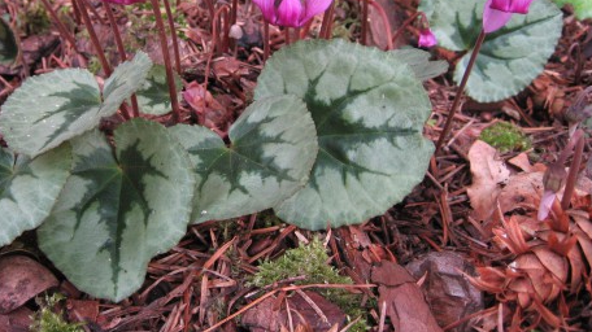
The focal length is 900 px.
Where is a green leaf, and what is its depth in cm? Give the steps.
Location: (352, 129)
Opposite edges: (335, 40), (369, 217)
Span in the image = √((369 − 335)² + (217 − 40)²) = 180 px
True span ≈ 6.1 cm
Distance = focal length × true span ÷ span in the image = 900 × 6.1 ÷ 180 = 30.5 cm
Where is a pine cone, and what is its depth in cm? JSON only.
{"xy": [545, 257], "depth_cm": 27.9}
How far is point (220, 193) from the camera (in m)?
0.30
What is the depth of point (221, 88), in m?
0.37
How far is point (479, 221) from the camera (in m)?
0.32
